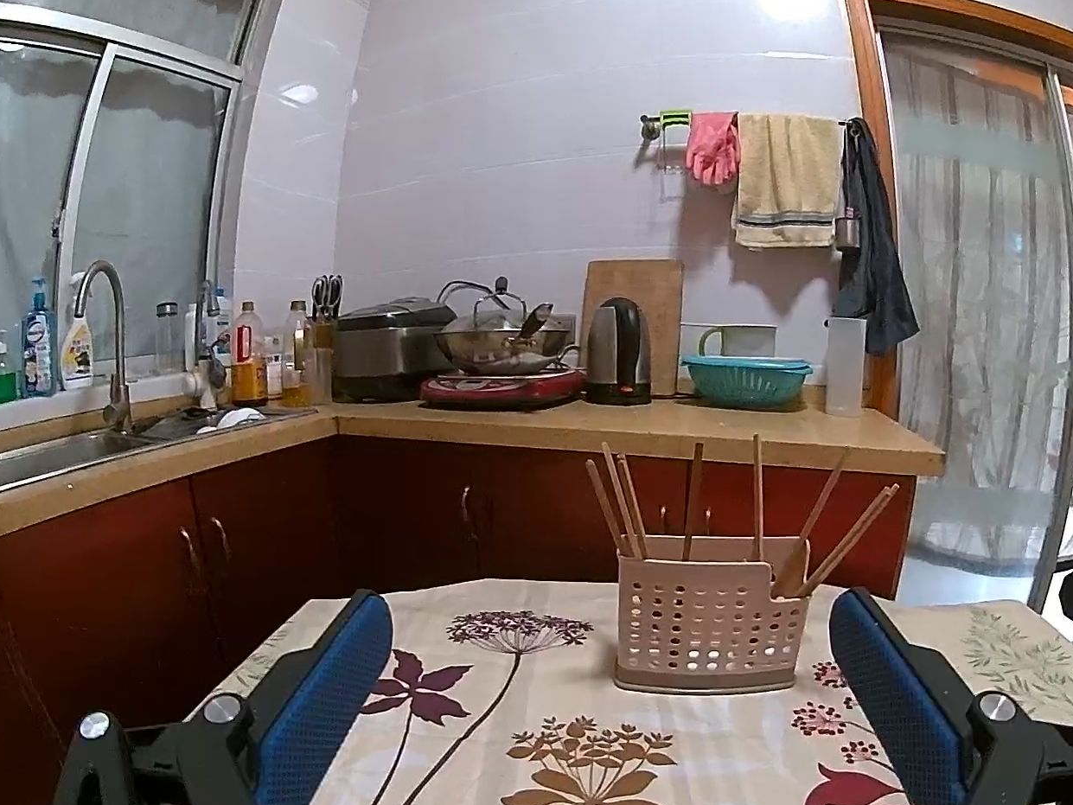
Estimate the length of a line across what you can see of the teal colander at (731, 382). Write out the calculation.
Actual span ≈ 23.6 cm
Edge pixels: (693, 381), (801, 384)
Span in pixels = √((801 - 693)² + (384 - 381)²) = 108 px
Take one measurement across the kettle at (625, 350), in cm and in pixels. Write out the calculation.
Actual span ≈ 14.4 cm
Edge pixels: (585, 351), (649, 350)
Span in pixels = √((649 - 585)² + (351 - 350)²) = 64 px
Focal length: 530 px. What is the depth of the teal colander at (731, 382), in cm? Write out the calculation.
Depth = focal length · actual span / span in pixels = 530 · 23.6 / 108 = 115.8 cm
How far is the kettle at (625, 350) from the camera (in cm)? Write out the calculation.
Depth = focal length · actual span / span in pixels = 530 · 14.4 / 64 = 119.2 cm
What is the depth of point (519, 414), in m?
0.99
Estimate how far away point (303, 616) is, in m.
0.57
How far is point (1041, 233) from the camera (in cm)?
119.8
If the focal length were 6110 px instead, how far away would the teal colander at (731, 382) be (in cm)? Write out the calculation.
Depth = focal length · actual span / span in pixels = 6110 · 23.6 / 108 = 1335.1 cm
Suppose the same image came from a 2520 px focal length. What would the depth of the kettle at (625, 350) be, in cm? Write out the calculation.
Depth = focal length · actual span / span in pixels = 2520 · 14.4 / 64 = 567.0 cm
